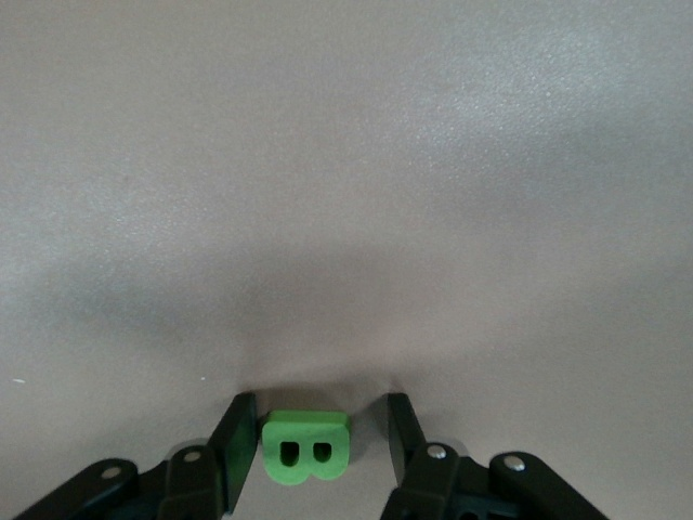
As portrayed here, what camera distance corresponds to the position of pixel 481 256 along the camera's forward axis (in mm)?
145

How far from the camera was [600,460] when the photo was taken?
15.5cm

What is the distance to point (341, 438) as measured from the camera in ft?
0.482

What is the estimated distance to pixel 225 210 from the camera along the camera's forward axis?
0.478ft

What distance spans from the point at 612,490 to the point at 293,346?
0.132 meters

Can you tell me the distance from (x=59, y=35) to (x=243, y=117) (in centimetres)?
6.7

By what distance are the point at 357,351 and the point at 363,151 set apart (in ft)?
0.231

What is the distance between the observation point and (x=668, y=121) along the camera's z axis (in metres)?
0.138

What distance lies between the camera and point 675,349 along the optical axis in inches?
5.84

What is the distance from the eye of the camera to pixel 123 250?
149 millimetres

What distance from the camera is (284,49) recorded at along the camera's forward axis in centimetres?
13.8

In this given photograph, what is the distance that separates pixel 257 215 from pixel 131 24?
0.246 ft

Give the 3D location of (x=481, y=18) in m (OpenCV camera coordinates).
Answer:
(0.043, -0.079, 0.135)

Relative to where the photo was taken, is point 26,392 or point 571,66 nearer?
point 571,66

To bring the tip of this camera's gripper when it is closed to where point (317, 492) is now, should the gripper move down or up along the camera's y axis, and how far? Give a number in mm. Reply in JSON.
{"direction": "down", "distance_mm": 28}

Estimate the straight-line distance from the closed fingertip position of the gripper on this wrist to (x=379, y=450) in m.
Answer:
0.026

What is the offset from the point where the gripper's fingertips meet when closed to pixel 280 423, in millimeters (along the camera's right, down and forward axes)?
(-13, -3, -17)

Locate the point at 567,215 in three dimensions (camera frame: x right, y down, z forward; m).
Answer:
(0.075, -0.016, 0.143)

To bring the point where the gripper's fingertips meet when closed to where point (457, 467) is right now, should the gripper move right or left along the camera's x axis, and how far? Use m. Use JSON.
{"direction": "right", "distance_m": 0.039}

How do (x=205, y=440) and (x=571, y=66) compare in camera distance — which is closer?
(x=571, y=66)

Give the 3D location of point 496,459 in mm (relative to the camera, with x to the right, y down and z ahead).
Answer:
(38, 51, 107)

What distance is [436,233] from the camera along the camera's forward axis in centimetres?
14.5

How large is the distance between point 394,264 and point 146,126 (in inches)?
3.84

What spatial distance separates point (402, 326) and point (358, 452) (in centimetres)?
5.1
